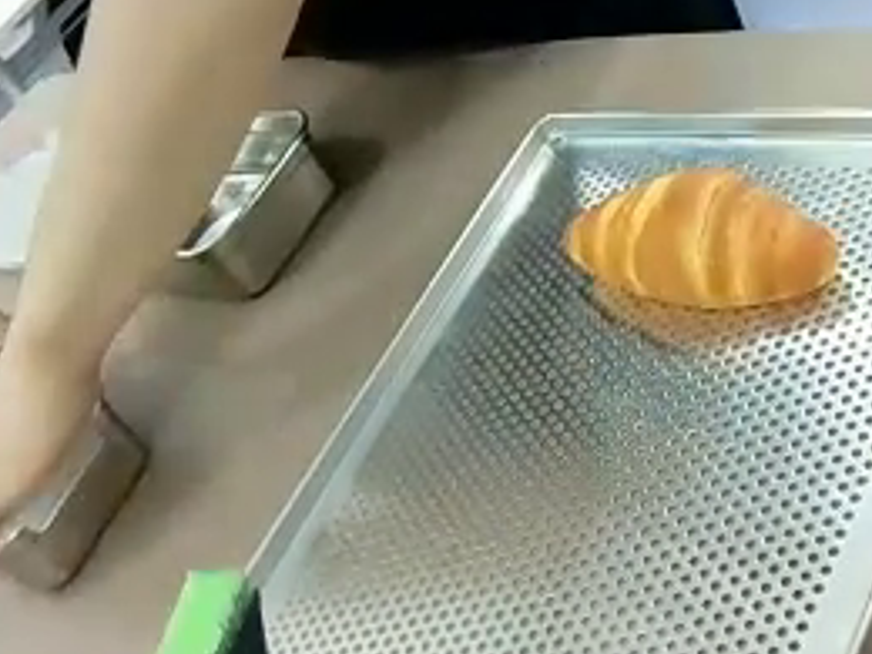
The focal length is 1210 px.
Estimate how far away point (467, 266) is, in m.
0.669
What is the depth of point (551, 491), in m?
0.534
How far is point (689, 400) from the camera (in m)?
0.535
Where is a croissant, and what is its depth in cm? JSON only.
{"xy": [702, 239], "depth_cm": 54.3}
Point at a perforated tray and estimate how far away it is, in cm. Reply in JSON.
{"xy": [575, 565], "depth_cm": 50.0}
